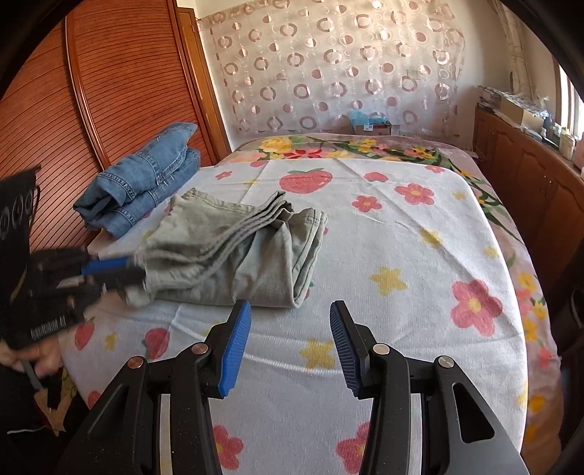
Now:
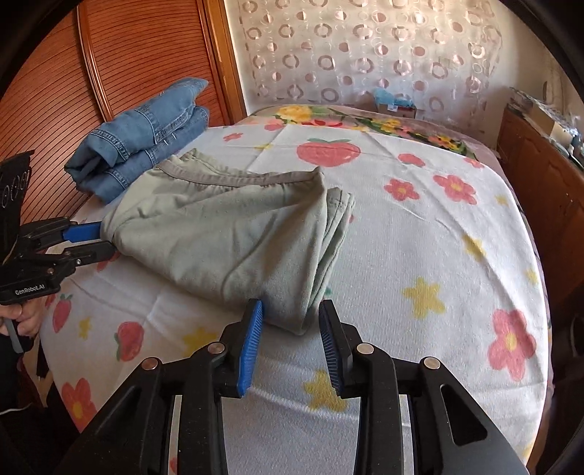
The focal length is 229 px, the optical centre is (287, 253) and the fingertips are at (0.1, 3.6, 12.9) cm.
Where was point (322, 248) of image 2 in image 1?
[304, 255]
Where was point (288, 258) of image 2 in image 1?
[277, 265]
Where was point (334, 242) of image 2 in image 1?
[313, 249]
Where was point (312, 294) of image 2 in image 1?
[298, 287]
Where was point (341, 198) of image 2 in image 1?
[315, 216]
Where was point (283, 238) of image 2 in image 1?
[272, 251]
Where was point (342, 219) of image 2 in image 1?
[317, 231]
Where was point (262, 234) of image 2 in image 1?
[255, 250]
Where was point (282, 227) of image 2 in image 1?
[271, 243]
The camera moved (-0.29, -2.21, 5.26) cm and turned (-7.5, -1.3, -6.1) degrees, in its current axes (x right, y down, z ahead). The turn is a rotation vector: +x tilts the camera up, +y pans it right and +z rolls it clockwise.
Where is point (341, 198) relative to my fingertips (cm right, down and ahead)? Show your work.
Match in image 1: (315, 216)
Lens distortion: too large to triangulate
Estimated depth: about 17.5 cm
Right of the camera: about 4.3 cm
Down from the camera: about -4.4 cm
Offset = (right, down, depth) - fingertips = (4.3, -4.4, 17.5) - (0.1, 3.6, 12.9) = (4.2, -8.0, 4.6) cm
Would closing now pinch that exact spot? no
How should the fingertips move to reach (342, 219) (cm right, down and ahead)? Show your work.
Match in image 1: (317, 231)
Lens distortion: too large to triangulate
Estimated depth: about 17.0 cm
Right of the camera = (x - centre x) * depth / focal length = (342 - 287) * 17.0 / 229 = 4.1 cm
Down from the camera = (y - centre y) * depth / focal length = (219 - 253) * 17.0 / 229 = -2.5 cm
Offset = (right, down, depth) - fingertips = (4.1, -2.5, 17.0) - (0.1, 3.6, 12.9) = (4.0, -6.1, 4.1) cm
Would closing now pinch that exact spot? no
